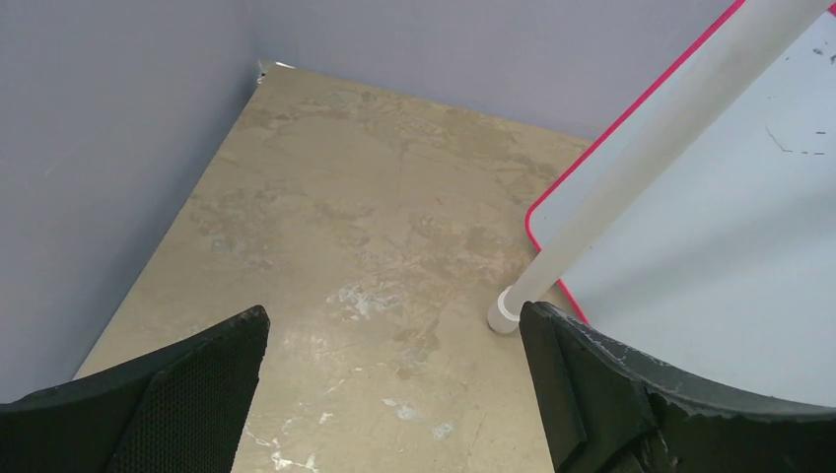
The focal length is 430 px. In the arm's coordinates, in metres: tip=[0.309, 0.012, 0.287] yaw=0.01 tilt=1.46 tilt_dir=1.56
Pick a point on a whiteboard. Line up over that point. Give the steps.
Whiteboard: pixel (704, 280)
Spot straight below the gripper: (367, 446)
Error right in the image ≈ 0.259 m
Error up in the image ≈ 0.104 m
Image right, in the arm's axes = (cos(yaw), sin(yaw)) = (cos(0.01), sin(0.01)) = (1.000, 0.010)
Image up, in the arm's axes = (-sin(yaw), cos(yaw)) = (-0.010, 1.000)
Move = error right × image right + error up × image up = 0.259 × (1.000, 0.010) + 0.104 × (-0.010, 1.000) = (0.258, 0.107) m
Target = tip + move = (0.309, 0.012) + (0.258, 0.107) = (0.567, 0.119) m
Length of the move = √(0.258² + 0.107²) = 0.279 m
Lined up before moving (within 0.02 m)? 0.279 ≥ 0.02, so no
